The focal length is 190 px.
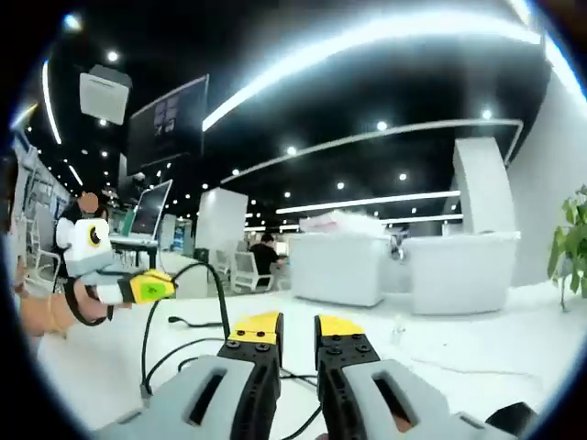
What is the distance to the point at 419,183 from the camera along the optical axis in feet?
13.946

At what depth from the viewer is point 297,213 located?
556.7 cm

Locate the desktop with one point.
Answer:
(92, 366)

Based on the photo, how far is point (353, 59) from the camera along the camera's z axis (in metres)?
1.603

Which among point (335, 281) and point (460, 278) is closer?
point (460, 278)

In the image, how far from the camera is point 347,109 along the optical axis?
246.2 cm

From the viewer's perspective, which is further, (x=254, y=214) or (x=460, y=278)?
(x=254, y=214)

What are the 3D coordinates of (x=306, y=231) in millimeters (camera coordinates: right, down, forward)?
(12, 49, 897)

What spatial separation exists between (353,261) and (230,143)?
3.567m

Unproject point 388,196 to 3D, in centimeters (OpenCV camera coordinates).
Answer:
(230.2, -66.4, 494.4)

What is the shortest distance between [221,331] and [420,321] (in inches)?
20.36

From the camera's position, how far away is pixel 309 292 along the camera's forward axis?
760 millimetres

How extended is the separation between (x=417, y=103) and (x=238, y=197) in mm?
4888

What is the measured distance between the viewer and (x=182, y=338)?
269mm

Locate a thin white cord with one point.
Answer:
(475,372)

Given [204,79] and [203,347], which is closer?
[203,347]

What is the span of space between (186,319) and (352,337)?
474 millimetres

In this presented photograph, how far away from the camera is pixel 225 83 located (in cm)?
186.6

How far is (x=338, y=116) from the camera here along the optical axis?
2.625 m

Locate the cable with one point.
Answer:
(223, 308)
